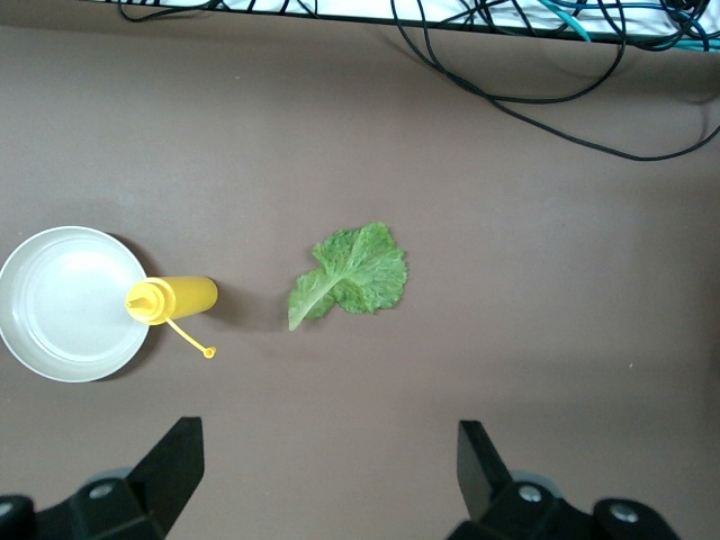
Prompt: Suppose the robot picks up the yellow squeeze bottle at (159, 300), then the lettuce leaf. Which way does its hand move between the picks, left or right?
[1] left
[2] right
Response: 2

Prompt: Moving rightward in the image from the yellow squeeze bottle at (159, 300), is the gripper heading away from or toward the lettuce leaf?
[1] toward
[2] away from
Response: 1

